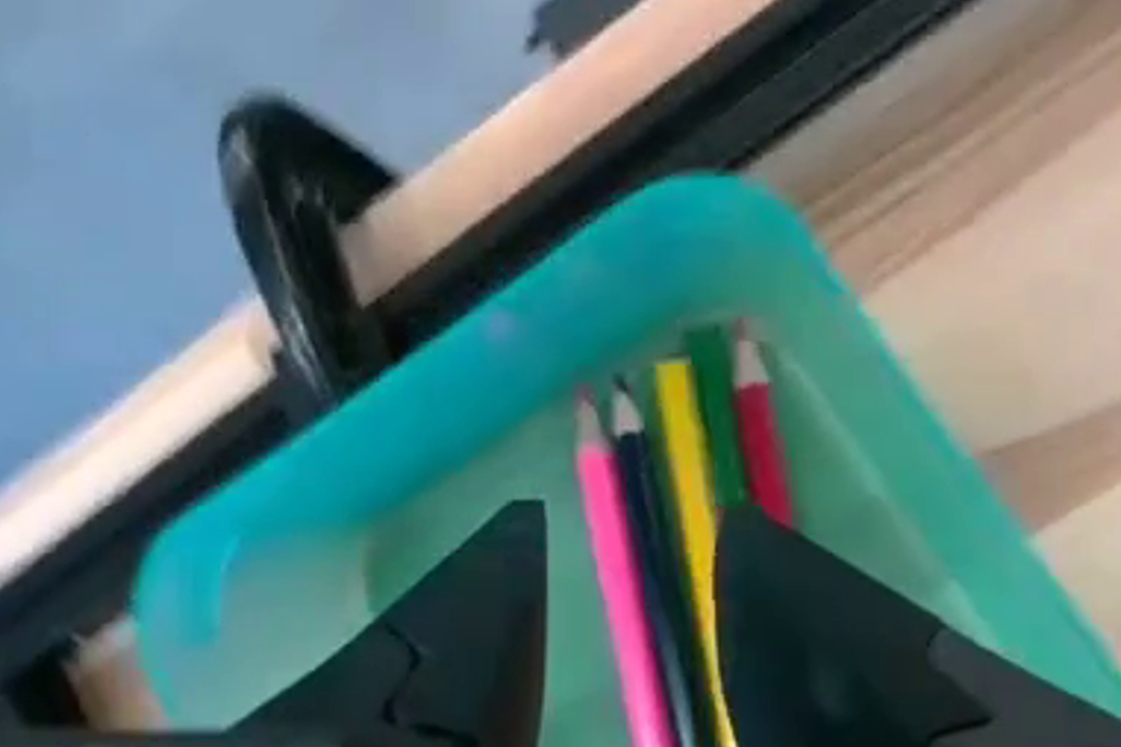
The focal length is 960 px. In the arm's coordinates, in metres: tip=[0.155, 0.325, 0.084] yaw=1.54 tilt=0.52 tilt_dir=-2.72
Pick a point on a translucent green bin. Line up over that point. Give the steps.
Translucent green bin: pixel (489, 407)
Going straight down, the gripper lands at: (717, 527)
Offset right in the picture ≈ -0.044 m
Offset up in the picture ≈ 0.025 m
Picture right, in the arm's axes = (cos(yaw), sin(yaw)) = (cos(1.54), sin(1.54)) = (0.031, 1.000)
Picture up, in the arm's axes = (-sin(yaw), cos(yaw)) = (-1.000, 0.031)
Move = offset right · picture right + offset up · picture up = -0.044 · (0.031, 1.000) + 0.025 · (-1.000, 0.031) = (-0.026, -0.043) m
Target = tip + move = (0.155, 0.325) + (-0.026, -0.043) = (0.129, 0.282) m
Length of the move = √((-0.026)² + (-0.043)²) = 0.050 m
Lined up to begin with (within 0.02 m)? 0.050 ≥ 0.02, so no
